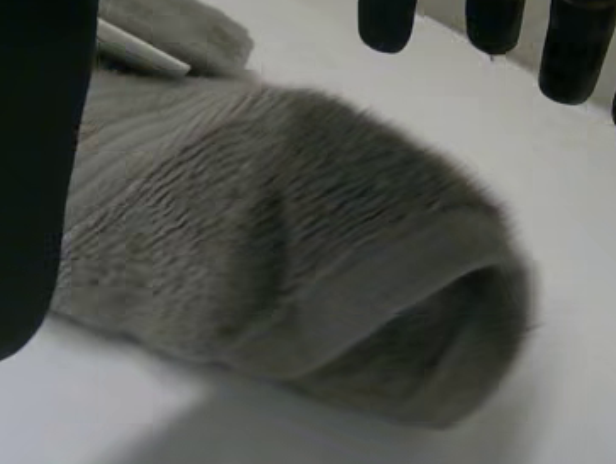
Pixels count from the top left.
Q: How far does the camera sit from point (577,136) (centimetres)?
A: roughly 53.4 cm
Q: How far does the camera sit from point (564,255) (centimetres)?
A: roughly 39.2 cm
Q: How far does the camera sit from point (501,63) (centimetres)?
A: roughly 61.4 cm
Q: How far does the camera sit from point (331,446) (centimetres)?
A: roughly 24.4 cm
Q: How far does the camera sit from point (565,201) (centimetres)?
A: roughly 44.3 cm
